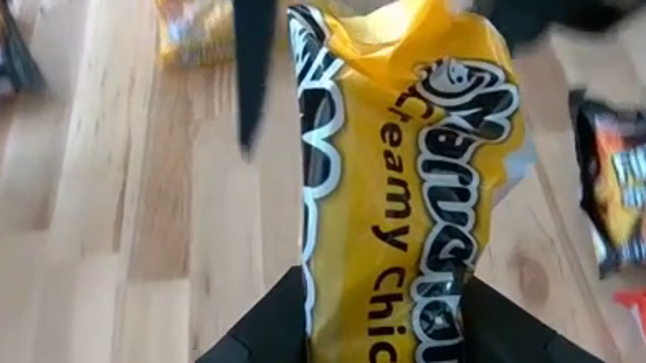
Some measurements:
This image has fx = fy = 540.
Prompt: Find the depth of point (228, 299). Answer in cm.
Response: approx. 30.9 centimetres

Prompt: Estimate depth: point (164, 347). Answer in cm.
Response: approx. 29.7 centimetres

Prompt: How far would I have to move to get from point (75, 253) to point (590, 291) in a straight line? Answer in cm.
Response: approx. 30.8 centimetres

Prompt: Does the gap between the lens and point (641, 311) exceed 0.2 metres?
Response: yes

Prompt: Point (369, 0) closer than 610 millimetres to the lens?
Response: yes

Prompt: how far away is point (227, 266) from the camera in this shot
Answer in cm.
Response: approx. 32.0 centimetres

